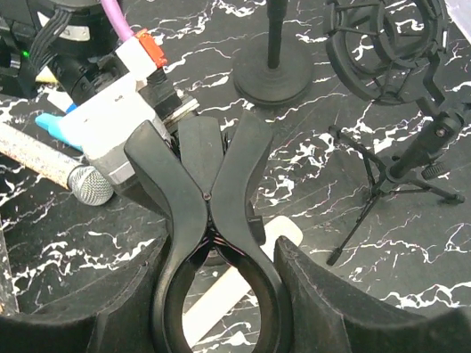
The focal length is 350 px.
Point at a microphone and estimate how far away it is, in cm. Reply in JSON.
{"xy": [80, 178], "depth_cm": 43.3}
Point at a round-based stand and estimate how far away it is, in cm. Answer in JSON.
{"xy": [266, 86], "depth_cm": 47.8}
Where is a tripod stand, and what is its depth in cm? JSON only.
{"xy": [397, 172], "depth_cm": 34.5}
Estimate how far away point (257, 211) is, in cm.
45.0
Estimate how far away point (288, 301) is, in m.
0.104
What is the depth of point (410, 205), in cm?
43.2
